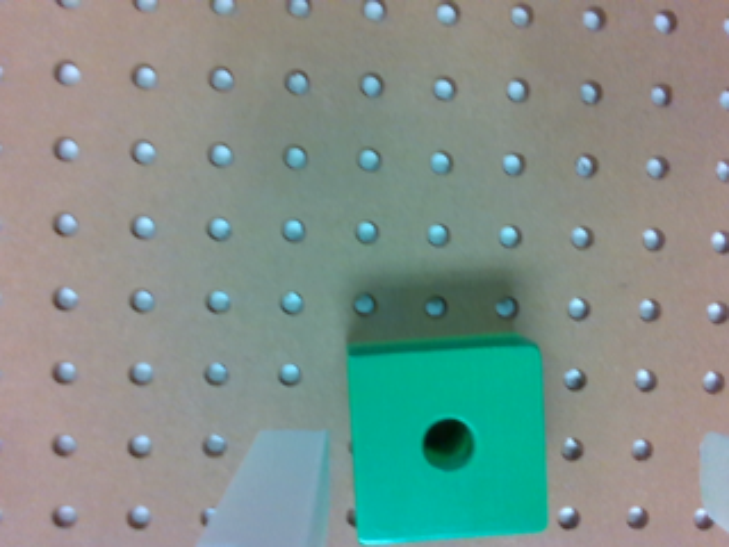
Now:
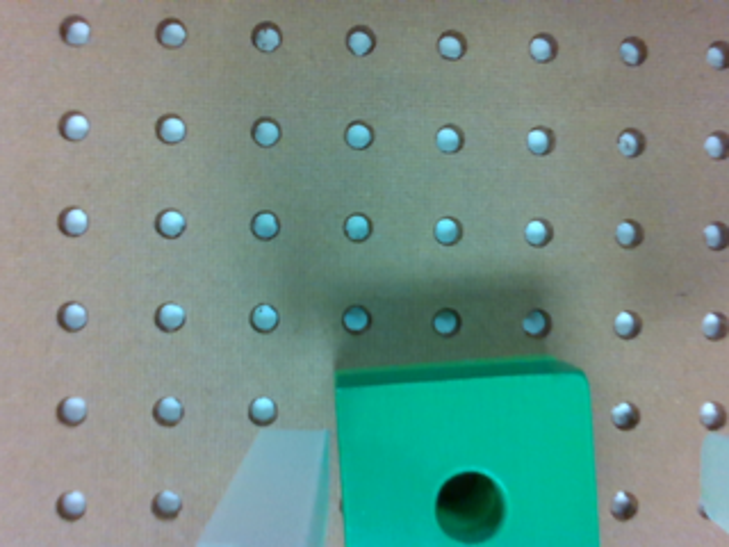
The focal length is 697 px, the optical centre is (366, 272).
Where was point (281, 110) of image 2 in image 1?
[307, 140]
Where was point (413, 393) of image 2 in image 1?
[408, 364]
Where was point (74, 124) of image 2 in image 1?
[143, 150]
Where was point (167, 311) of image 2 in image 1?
[215, 296]
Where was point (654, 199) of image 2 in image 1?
[603, 210]
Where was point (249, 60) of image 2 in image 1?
[282, 101]
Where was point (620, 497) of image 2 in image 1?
[569, 443]
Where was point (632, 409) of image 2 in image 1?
[580, 374]
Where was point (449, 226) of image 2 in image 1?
[439, 231]
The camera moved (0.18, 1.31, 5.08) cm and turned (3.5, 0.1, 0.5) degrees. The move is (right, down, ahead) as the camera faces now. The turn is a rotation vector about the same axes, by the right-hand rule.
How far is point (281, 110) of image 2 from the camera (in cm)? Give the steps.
Same point in image 1: (307, 140)
Lens distortion: small
With the camera's turn undone = (307, 140) rotated by (-3.5, -0.1, -0.5) degrees = (305, 184)
Disparity in y = 184 - 110 = 74 px
Pixels from centre = 184 - 272 = -88 px
Depth = (focal length * move down - pixels from centre * move ahead) / disparity = (697 * 1.31 - (-88) * 5.08) / 74 = (913.07 - (-447.04)) / 74 = 1360.11 / 74 = 18.4 cm
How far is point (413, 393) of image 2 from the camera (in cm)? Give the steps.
Same point in image 1: (408, 364)
Lens distortion: small
With the camera's turn undone = (408, 364) rotated by (-3.5, -0.1, -0.5) degrees = (408, 407)
Disparity in y = 407 - 393 = 14 px
Pixels from centre = 407 - 272 = 135 px
Depth = (focal length * move down - pixels from centre * move ahead) / disparity = (697 * 1.31 - 135 * 5.08) / 14 = (913.07 - 685.8) / 14 = 227.27 / 14 = 16.2 cm
